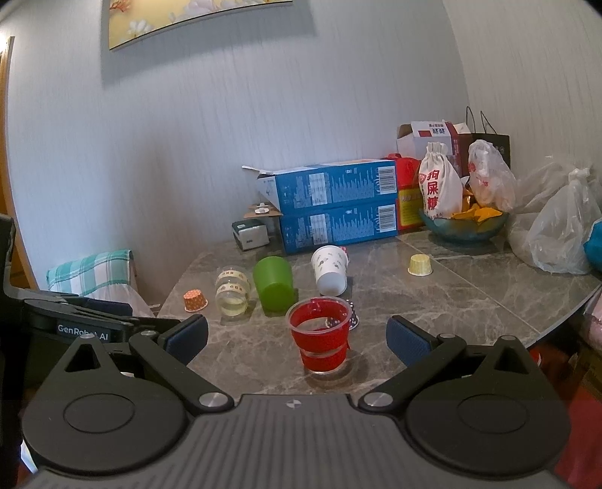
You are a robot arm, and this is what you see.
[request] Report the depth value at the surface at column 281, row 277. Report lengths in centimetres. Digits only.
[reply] 44.9
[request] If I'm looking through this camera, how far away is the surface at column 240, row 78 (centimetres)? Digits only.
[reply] 76.2
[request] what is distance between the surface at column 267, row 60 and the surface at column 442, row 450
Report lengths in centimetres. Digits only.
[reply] 97.9
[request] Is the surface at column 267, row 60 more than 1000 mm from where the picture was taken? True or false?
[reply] false
